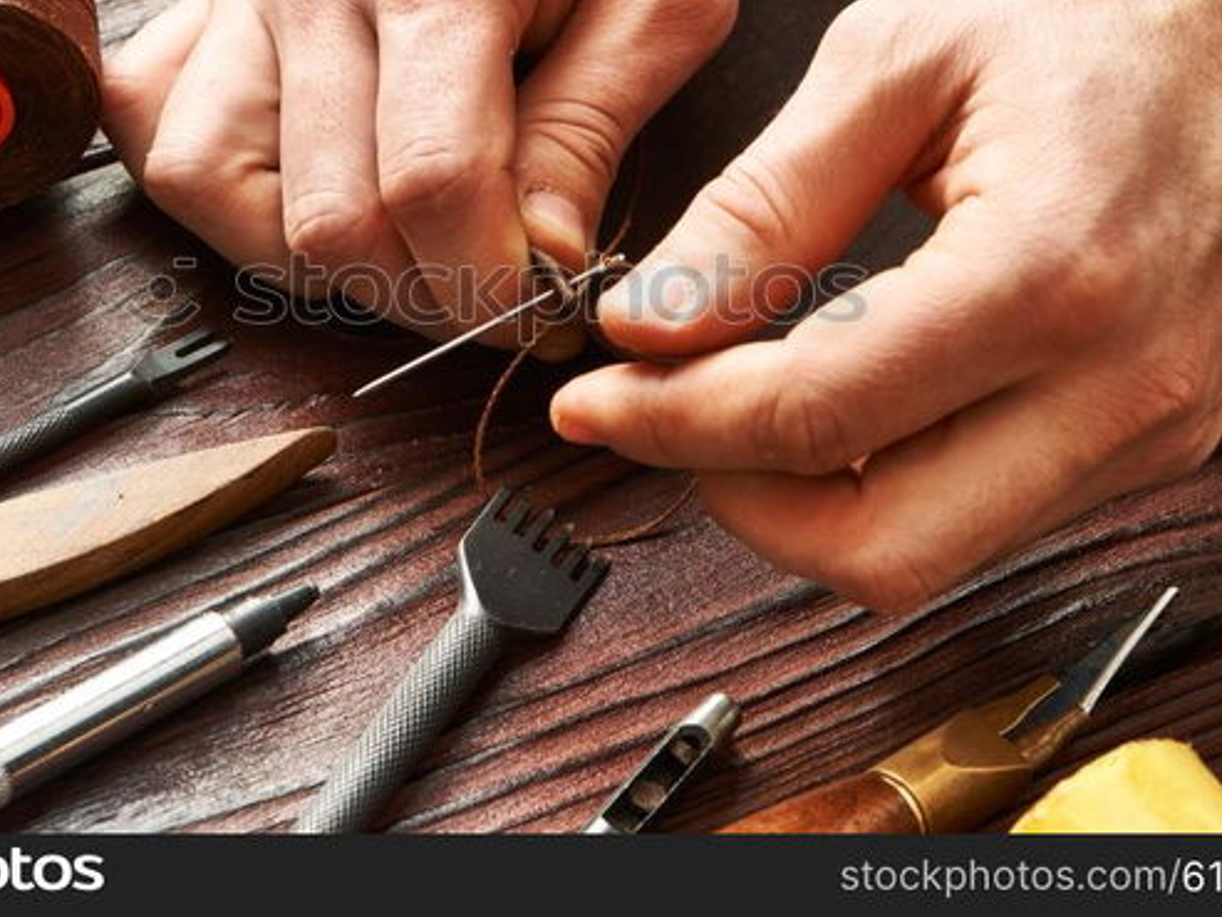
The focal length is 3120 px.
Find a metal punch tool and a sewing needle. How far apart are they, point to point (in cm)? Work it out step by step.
Metal punch tool: at (18, 444), depth ≈ 49.0 cm
Sewing needle: at (489, 325), depth ≈ 49.0 cm
Gap across the image ≈ 7.6 cm
Depth gap = 49.0 − 49.0 = 0.0 cm
Total distance = √(gap across the image² + depth gap²) = √(7.6² + 0.0²) = 7.6 cm
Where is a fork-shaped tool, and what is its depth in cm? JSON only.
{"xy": [462, 653], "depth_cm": 46.1}
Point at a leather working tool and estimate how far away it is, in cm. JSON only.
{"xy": [75, 724], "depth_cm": 44.7}
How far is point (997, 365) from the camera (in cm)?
44.4
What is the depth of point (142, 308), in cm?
52.0
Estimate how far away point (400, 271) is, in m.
0.507
